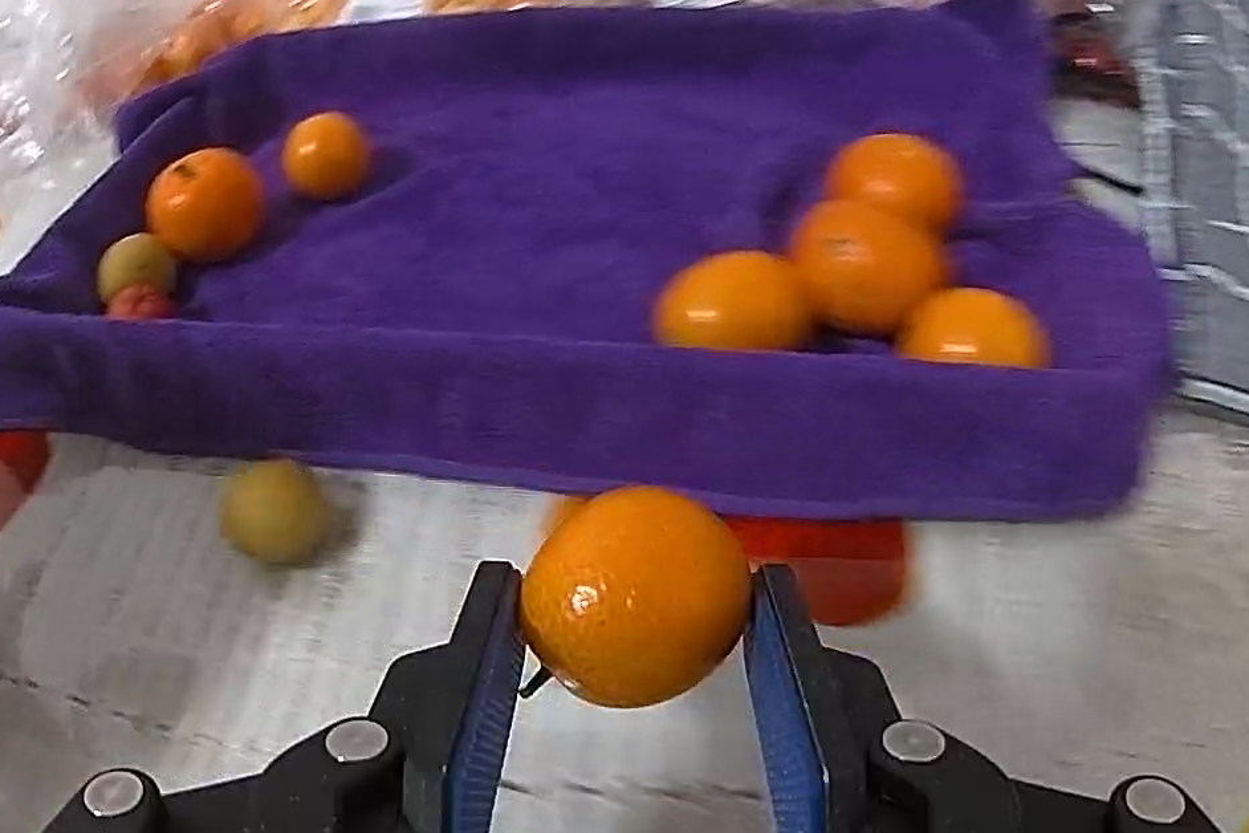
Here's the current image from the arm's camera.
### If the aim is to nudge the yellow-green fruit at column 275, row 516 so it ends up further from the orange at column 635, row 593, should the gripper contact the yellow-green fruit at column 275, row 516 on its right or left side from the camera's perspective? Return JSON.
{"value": "right"}

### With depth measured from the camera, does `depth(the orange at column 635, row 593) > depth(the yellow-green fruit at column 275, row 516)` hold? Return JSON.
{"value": "no"}

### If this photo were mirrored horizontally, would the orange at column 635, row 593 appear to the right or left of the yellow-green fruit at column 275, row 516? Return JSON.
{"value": "left"}

